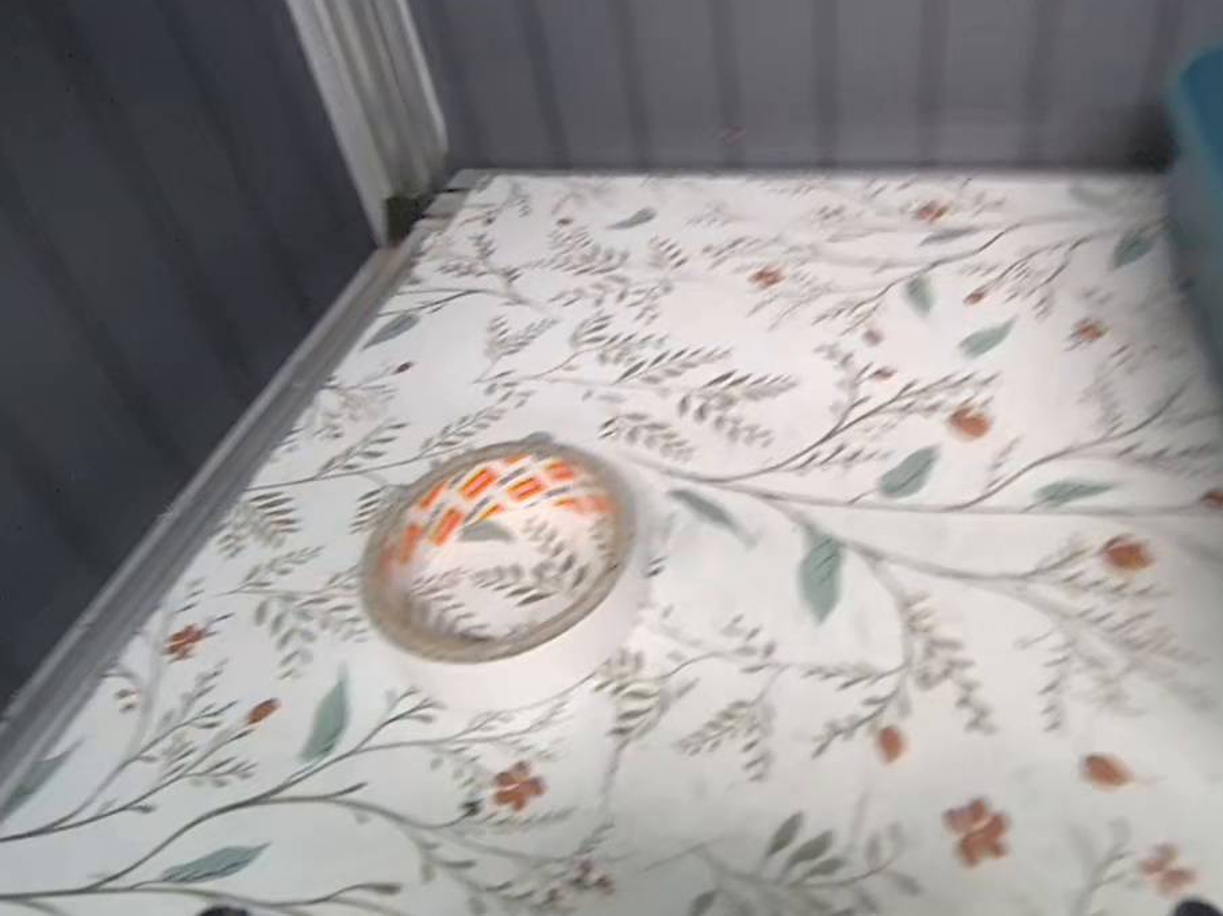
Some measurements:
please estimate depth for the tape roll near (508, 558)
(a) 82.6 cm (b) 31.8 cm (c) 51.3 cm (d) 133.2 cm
b
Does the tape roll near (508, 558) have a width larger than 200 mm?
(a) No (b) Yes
a
